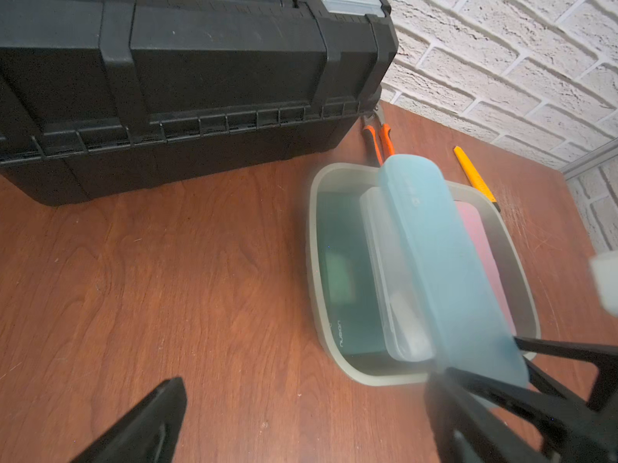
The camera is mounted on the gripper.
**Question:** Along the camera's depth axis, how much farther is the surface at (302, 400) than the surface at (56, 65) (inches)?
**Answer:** 4.8

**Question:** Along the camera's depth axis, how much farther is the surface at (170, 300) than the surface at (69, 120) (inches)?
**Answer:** 3.3

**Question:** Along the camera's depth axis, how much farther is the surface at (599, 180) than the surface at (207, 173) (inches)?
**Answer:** 13.5

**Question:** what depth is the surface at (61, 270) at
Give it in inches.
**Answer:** 10.0

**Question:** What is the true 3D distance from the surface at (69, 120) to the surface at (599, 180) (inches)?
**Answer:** 41.6

